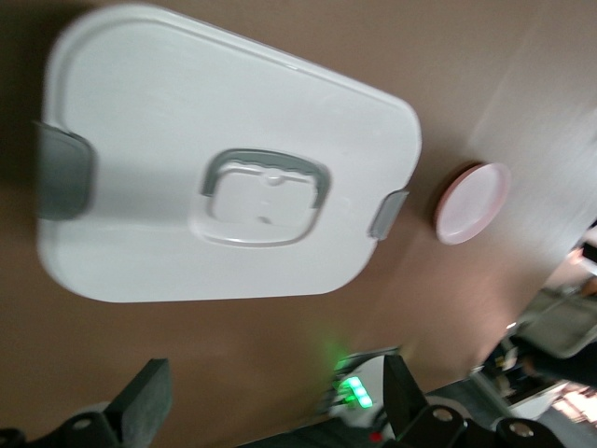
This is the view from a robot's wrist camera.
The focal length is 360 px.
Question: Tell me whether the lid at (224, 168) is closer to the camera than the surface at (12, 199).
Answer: Yes.

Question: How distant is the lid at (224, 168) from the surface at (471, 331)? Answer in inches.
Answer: 44.0 in.

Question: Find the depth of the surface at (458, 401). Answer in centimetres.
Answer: 126.8 cm.

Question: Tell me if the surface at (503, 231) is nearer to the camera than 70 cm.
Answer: No.

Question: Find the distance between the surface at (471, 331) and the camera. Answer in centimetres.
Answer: 115.3 cm.

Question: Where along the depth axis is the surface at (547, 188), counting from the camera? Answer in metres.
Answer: 0.862 m.

